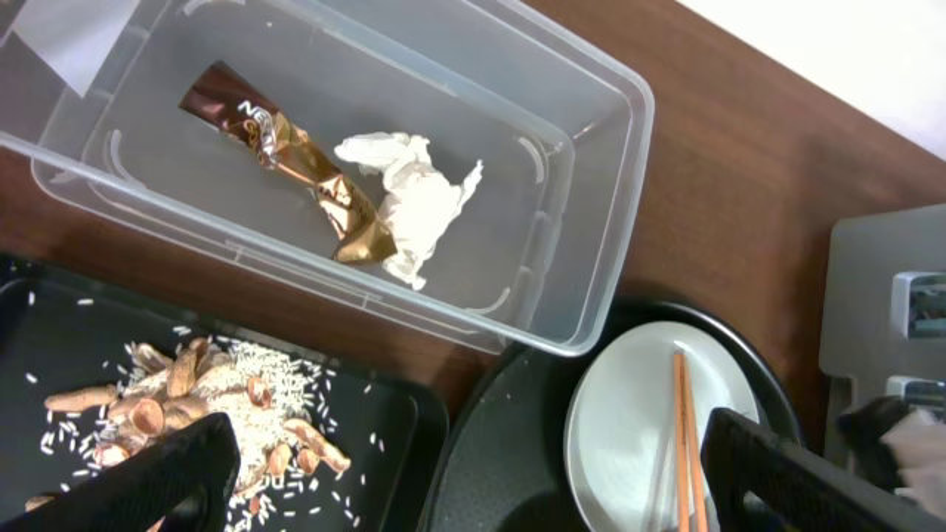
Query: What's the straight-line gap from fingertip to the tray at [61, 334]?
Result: ~28.7 cm
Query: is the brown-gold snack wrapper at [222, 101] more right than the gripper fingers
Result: No
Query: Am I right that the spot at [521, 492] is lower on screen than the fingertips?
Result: Yes
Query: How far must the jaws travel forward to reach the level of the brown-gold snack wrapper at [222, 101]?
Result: ~21.7 cm
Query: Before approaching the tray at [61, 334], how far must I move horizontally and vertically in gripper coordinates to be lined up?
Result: Left: 23.1 cm / down: 7.9 cm
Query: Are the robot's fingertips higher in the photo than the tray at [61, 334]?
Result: No
